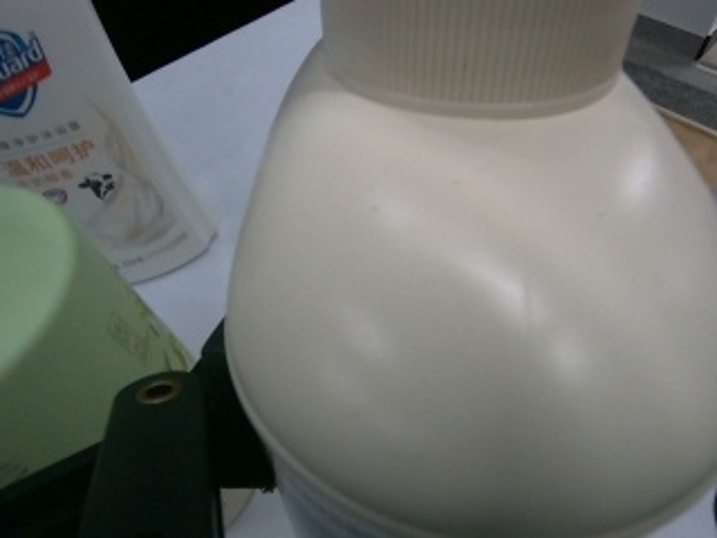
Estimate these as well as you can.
Which is further off, the surface at (189, 205) or the surface at (489, 225)? the surface at (189, 205)
How far away from the viewer does the surface at (149, 353) sit (cm)? No need to be exact. 16 centimetres
Camera-to-surface at (180, 238) range (cm)? No need to be exact. 34 centimetres
Depth of the surface at (711, 77) from the viewer (cm)? No need to be exact. 134 centimetres
In this picture, how far from the camera is the surface at (79, 113) (cm)? No need to be exact. 25 centimetres
Distance between the surface at (189, 205) and the surface at (489, 225) please
Answer in cm. No need to be exact. 30 centimetres
At what distance from the camera does the surface at (281, 516) appear (cm)? No need to be exact. 25 centimetres
